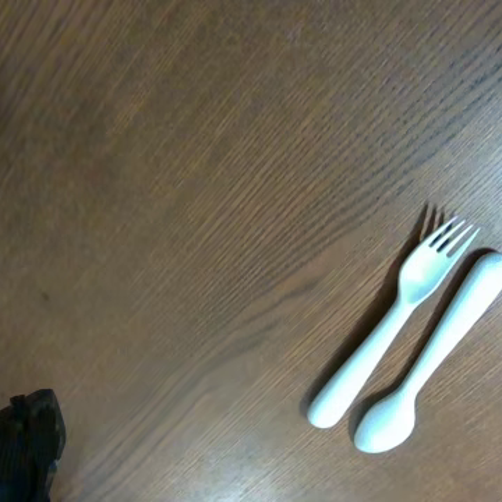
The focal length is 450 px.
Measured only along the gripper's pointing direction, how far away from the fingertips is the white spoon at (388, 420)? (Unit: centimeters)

14.8 centimeters

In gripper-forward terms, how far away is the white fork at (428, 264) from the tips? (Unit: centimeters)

15.7 centimeters

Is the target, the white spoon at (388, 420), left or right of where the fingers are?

right

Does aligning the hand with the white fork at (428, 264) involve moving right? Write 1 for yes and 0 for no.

1

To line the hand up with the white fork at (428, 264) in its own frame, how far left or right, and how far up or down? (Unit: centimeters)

8.2 centimeters right and 4.2 centimeters down

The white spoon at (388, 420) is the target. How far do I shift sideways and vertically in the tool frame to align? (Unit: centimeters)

6.9 centimeters right and 15.0 centimeters down

